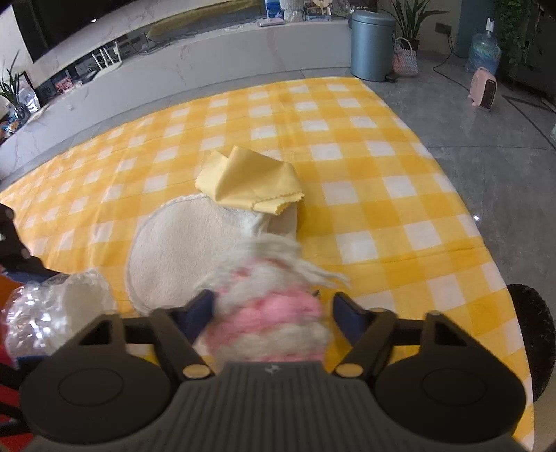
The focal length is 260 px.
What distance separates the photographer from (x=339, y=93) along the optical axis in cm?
31.1

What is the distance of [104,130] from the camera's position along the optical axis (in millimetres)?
1227

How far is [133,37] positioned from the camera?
1095 mm

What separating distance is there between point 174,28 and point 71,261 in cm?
164.4

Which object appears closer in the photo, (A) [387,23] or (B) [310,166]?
(B) [310,166]

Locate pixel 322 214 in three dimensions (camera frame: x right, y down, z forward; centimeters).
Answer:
(3.7, -1.5, 20.1)

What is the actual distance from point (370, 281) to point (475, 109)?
4.944ft

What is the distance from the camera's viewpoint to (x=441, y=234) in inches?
6.96

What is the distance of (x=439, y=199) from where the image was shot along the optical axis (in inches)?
7.72

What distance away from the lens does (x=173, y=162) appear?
0.262 m

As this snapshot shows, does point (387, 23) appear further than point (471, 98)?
No

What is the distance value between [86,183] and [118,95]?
140.5 cm

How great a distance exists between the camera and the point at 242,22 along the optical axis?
1179 millimetres

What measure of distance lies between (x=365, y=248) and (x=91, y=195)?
29.8 cm

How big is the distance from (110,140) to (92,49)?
159.9cm

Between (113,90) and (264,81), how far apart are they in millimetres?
918

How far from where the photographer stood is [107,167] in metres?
0.281

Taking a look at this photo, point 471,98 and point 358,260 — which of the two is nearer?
point 358,260

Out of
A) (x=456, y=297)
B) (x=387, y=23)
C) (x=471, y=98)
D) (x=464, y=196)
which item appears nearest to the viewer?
(x=456, y=297)

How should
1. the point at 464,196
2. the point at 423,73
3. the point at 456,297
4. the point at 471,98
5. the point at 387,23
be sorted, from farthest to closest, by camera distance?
1. the point at 423,73
2. the point at 471,98
3. the point at 387,23
4. the point at 464,196
5. the point at 456,297

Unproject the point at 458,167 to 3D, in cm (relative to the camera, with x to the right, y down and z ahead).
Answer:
(67.1, -24.2, 75.6)

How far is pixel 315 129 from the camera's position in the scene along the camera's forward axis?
26.4 centimetres

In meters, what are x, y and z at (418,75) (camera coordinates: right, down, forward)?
(0.898, -0.986, 1.221)
